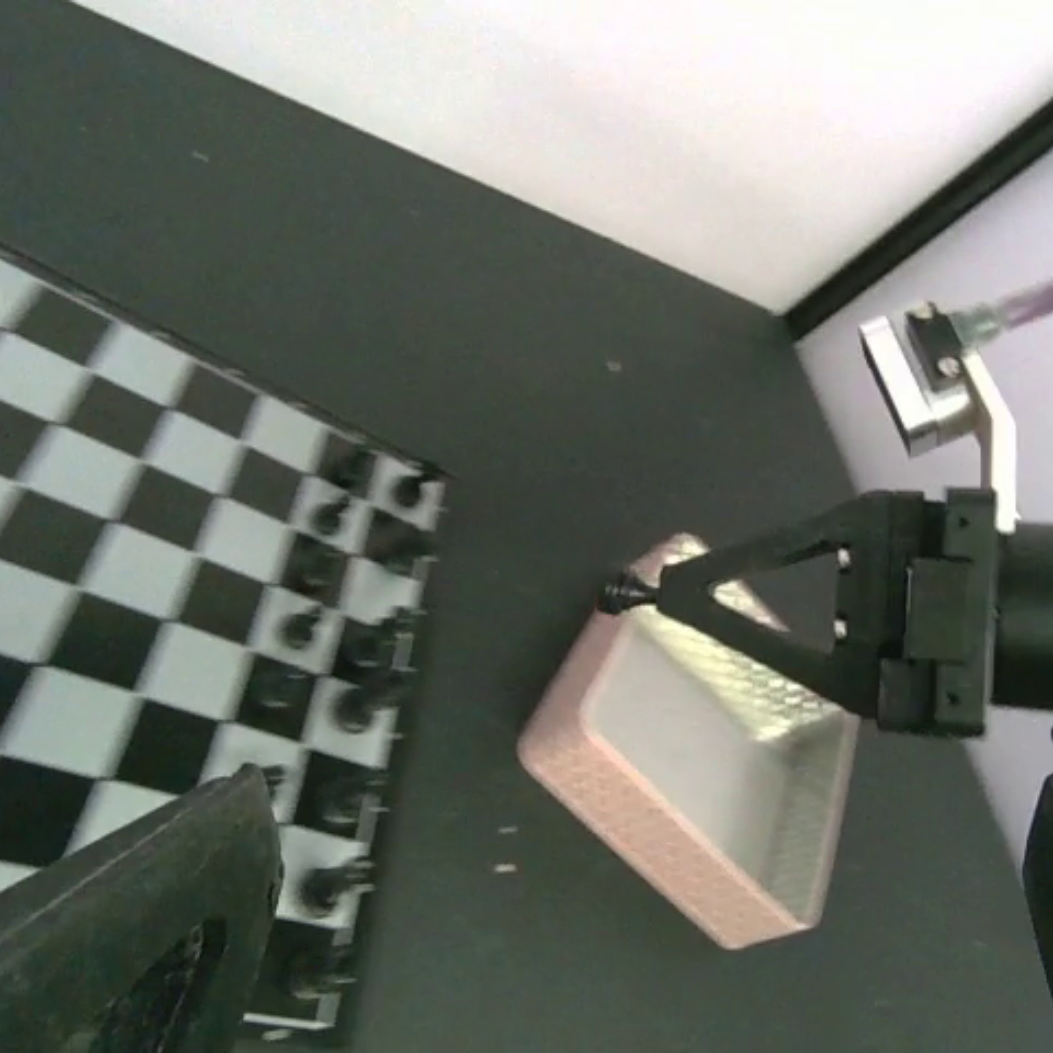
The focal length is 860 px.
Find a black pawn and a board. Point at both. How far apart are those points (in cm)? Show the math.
Black pawn: pixel (323, 887), depth ~ 31.3 cm
Board: pixel (191, 560), depth ~ 34.4 cm
Difference in the image plane ~ 13.5 cm
Depth difference = 34.4 - 31.3 = 3.1 cm
Distance = sqrt(difference in the image plane**2 + depth difference**2) = sqrt(13.5**2 + 3.1**2) = 13.9 cm
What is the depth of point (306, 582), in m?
0.37
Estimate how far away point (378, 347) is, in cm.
49.3
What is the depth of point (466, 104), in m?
0.61
